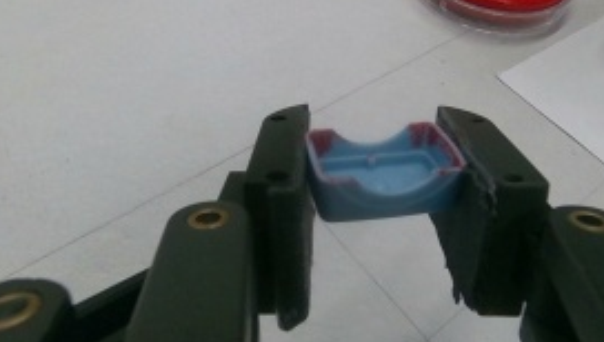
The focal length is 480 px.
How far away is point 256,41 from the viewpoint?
0.214 m

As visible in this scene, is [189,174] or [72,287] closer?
[72,287]

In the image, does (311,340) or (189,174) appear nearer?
(311,340)

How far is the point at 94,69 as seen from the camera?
20.0 cm

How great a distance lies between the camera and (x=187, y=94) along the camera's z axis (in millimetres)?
193

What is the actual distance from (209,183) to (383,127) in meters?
0.069

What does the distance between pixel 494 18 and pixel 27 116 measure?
19.8 centimetres

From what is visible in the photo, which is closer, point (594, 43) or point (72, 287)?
point (72, 287)

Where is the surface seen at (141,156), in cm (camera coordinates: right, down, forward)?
(-5.6, -0.5, 17.4)

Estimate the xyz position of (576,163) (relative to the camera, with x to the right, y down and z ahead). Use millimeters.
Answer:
(105, -3, 176)

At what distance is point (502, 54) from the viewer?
21.3cm

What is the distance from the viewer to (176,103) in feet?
0.624

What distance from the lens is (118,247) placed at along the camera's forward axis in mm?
152

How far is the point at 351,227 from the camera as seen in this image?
15.8 centimetres

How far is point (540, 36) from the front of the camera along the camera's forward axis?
0.221m

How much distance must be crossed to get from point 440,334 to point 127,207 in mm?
107

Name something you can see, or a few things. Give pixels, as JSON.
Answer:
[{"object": "blue cap", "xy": [380, 172]}]

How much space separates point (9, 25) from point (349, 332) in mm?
191
